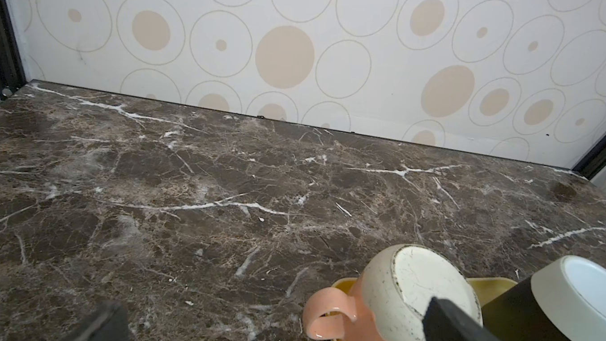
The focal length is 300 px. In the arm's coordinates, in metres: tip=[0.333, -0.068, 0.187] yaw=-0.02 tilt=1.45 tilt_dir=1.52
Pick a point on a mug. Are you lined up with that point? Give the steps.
Mug: pixel (377, 329)
Where the gripper would land if it went straight down: below the picture
Offset right in the picture ≈ 0.102 m
Offset up in the picture ≈ 0.060 m
Picture right, in the arm's axes = (cos(yaw), sin(yaw)) = (cos(-0.02), sin(-0.02)) = (1.000, -0.020)
Picture up, in the arm's axes = (-sin(yaw), cos(yaw)) = (0.020, 1.000)
Move = offset right × picture right + offset up × picture up = 0.102 × (1.000, -0.020) + 0.060 × (0.020, 1.000) = (0.103, 0.058) m
New position = tip + move = (0.333, -0.068) + (0.103, 0.058) = (0.436, -0.010) m
Length of the move = √(0.103² + 0.058²) = 0.118 m
Lined up (within 0.02 m)? 0.118 ≥ 0.02, so no
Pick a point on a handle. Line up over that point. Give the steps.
Handle: pixel (330, 299)
Where the gripper would land if it went straight down: below the picture
Offset right in the picture ≈ 0.075 m
Offset up in the picture ≈ 0.086 m
Picture right, in the arm's axes = (cos(yaw), sin(yaw)) = (cos(-0.02), sin(-0.02)) = (1.000, -0.020)
Picture up, in the arm's axes = (-sin(yaw), cos(yaw)) = (0.020, 1.000)
Move = offset right × picture right + offset up × picture up = 0.075 × (1.000, -0.020) + 0.086 × (0.020, 1.000) = (0.077, 0.084) m
New position = tip + move = (0.333, -0.068) + (0.077, 0.084) = (0.410, 0.016) m
Length of the move = √(0.077² + 0.084²) = 0.114 m
Already lined up (within 0.02 m)? 0.114 ≥ 0.02, so no
